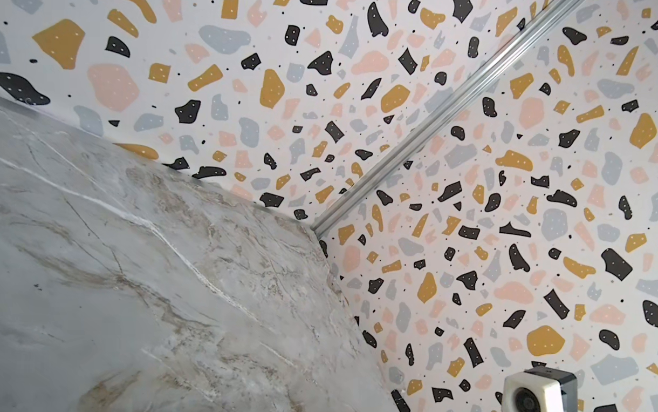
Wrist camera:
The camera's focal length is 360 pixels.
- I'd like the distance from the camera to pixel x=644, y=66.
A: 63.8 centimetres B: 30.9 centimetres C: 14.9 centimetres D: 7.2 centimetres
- A
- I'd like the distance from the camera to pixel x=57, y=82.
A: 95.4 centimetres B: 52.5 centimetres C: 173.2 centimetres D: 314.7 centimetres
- B
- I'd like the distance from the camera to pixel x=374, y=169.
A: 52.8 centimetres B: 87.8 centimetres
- B
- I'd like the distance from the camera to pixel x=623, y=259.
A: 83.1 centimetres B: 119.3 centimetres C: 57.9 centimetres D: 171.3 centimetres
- C
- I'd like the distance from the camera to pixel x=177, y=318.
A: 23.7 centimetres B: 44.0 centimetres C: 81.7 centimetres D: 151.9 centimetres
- B
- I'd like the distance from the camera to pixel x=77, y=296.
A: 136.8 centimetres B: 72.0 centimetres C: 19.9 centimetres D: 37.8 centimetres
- D
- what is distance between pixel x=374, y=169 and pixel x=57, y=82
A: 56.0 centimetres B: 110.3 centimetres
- A
